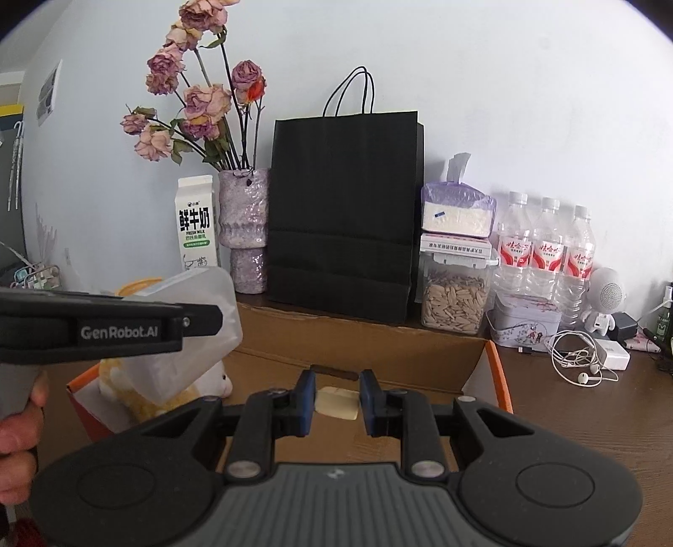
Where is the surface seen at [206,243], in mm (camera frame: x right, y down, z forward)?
(-246, -111, 544)

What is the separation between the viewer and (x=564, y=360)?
35.8cm

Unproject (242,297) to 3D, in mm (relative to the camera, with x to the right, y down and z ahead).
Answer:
(-184, -11, 587)

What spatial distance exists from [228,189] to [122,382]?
0.422 m

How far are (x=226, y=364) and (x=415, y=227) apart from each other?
32.2 centimetres

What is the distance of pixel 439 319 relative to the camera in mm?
467

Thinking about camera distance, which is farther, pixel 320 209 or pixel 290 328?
pixel 320 209

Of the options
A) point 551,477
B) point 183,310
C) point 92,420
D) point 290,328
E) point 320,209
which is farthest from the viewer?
point 320,209

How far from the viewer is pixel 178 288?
0.172 metres

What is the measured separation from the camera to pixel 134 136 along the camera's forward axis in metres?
0.724

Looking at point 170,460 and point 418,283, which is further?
point 418,283

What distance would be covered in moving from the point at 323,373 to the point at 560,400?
0.294 meters

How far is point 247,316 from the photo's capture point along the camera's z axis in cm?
37.3

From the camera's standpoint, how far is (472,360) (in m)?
0.300

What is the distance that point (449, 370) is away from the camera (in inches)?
12.32

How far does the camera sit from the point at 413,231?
437 millimetres

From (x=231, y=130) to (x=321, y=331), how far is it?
18.45 inches

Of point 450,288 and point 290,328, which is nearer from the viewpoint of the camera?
point 290,328

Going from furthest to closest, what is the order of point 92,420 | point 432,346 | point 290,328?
point 290,328 > point 432,346 > point 92,420

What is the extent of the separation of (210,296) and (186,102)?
0.408 metres

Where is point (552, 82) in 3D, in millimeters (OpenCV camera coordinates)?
(384, -395, 351)

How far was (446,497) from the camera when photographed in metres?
0.046

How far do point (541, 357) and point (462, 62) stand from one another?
51.8 centimetres
